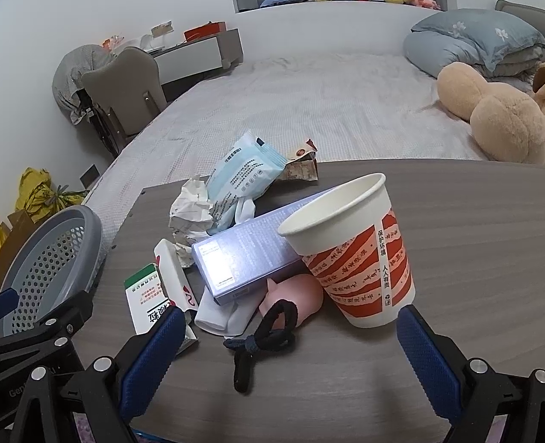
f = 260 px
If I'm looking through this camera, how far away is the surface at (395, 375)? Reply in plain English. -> The camera is 5.5 inches from the surface at (395, 375).
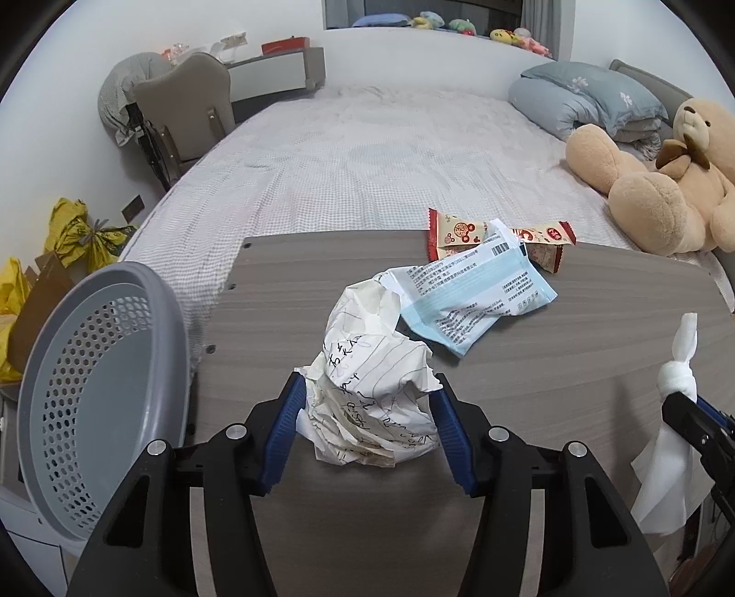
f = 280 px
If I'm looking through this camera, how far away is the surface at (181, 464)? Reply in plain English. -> The camera is 2.4 inches from the surface at (181, 464).
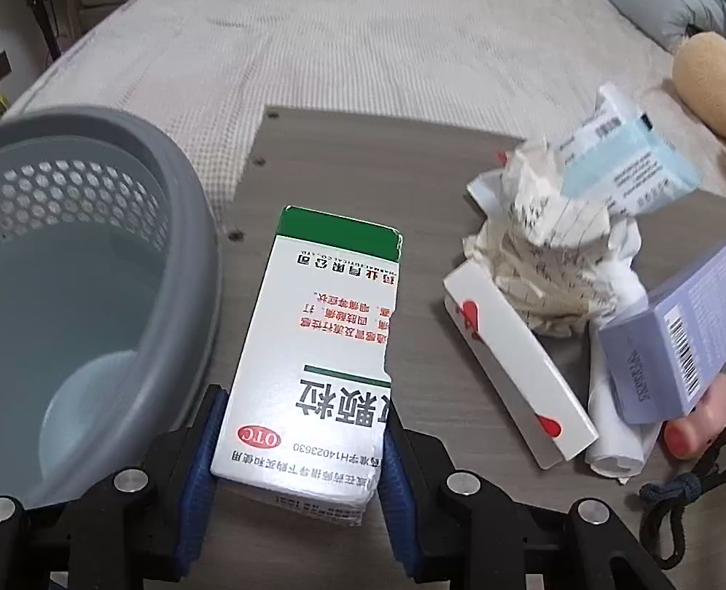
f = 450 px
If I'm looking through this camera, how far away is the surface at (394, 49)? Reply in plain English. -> The camera is 21.5 inches from the surface at (394, 49).
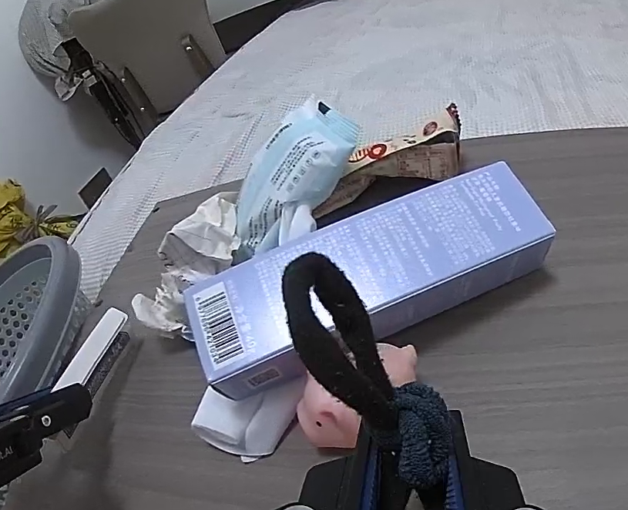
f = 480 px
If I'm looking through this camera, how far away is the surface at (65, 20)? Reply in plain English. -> The camera is 48.4 inches from the surface at (65, 20).
